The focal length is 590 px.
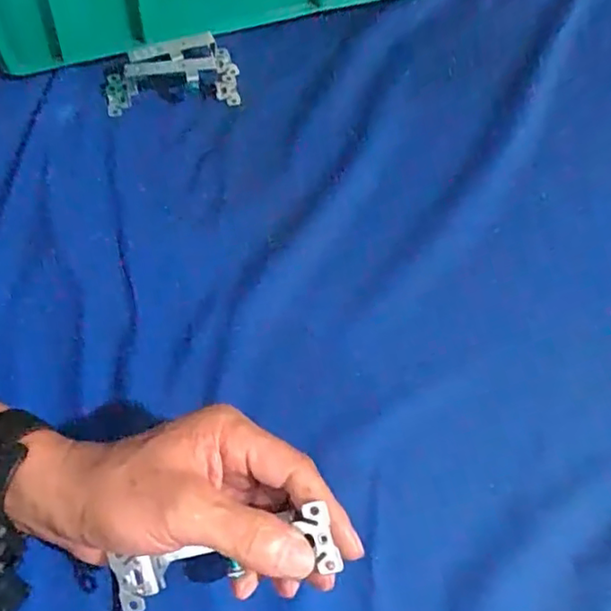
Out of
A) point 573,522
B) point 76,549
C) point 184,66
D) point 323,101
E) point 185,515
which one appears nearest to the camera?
point 185,515

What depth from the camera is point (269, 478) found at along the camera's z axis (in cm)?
26.5

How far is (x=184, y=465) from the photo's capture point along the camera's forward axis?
25.2 centimetres

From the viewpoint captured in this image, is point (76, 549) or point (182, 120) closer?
point (76, 549)

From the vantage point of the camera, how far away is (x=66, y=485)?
0.841 feet

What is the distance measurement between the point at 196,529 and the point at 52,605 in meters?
0.122

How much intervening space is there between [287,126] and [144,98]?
120mm

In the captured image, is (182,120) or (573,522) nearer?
(573,522)

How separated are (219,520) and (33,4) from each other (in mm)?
433

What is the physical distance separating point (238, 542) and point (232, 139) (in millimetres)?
354

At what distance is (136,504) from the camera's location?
241 mm

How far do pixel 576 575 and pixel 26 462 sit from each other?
29.6 cm

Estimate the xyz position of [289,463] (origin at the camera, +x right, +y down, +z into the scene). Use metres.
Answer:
(-0.008, 0.072, 0.262)

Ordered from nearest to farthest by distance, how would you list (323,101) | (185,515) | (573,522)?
(185,515), (573,522), (323,101)

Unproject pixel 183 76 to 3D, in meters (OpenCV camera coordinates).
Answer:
(-0.098, -0.179, 0.468)

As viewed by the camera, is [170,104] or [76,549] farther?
[170,104]

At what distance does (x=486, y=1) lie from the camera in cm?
57.2

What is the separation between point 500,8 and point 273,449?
486 millimetres

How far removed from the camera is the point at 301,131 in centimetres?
51.4

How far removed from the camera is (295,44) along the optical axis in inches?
20.93

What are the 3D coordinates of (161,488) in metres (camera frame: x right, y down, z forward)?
(-0.063, 0.079, 0.242)

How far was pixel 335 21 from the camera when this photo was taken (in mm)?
558

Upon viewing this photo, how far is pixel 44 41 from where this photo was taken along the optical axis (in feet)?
1.634
